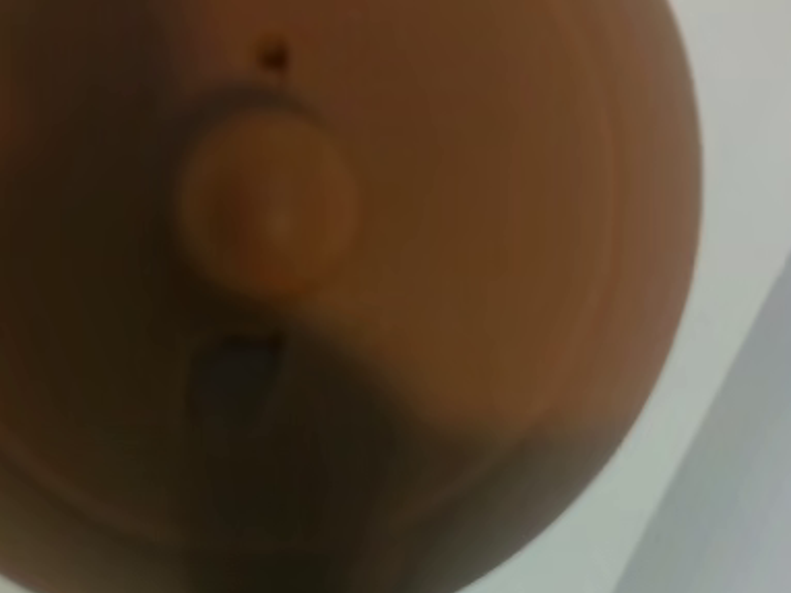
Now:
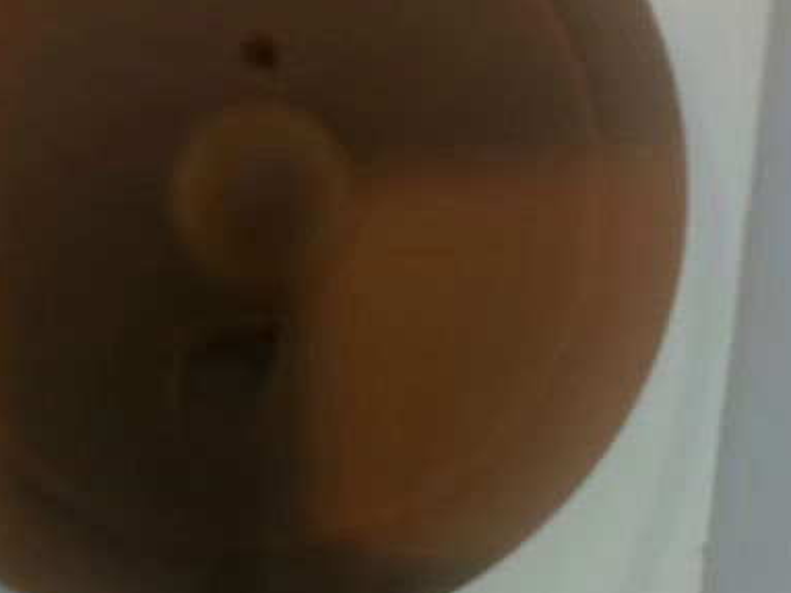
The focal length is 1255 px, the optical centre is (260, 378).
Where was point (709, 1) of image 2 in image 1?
out of view
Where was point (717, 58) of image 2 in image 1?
out of view
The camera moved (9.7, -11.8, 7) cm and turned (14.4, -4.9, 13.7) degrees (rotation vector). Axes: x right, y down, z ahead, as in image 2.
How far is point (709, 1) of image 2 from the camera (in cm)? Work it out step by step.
Match in image 1: out of view, so can't triangulate
Depth by eye ≈ 25.3 cm
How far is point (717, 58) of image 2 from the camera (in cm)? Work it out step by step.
Match in image 1: out of view, so can't triangulate
Depth by eye ≈ 25.8 cm
